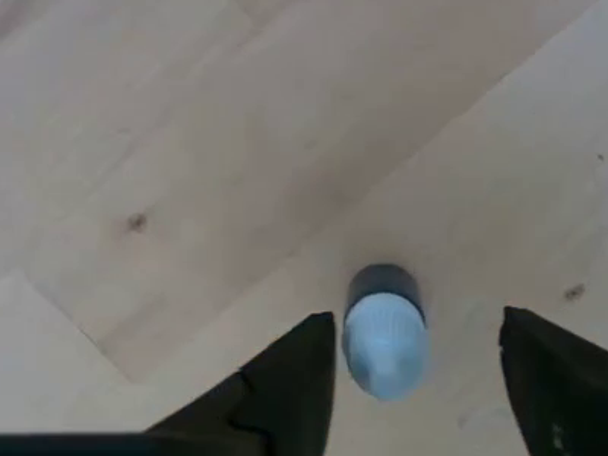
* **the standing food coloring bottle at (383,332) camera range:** 9.9 cm
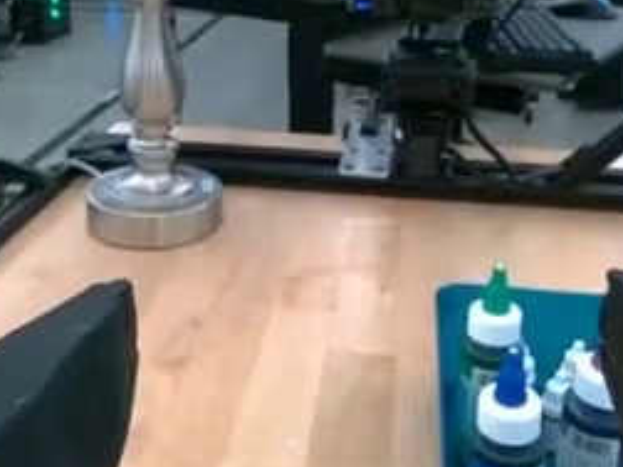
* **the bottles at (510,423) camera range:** 35.2 cm
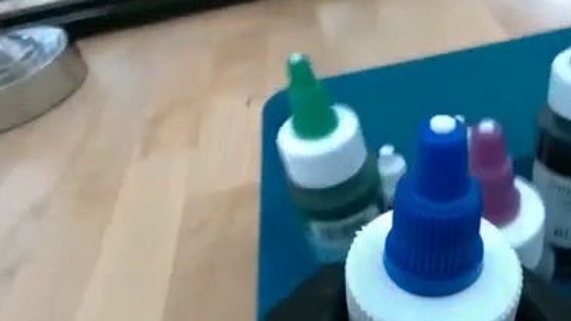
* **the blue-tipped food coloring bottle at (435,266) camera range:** 7.2 cm
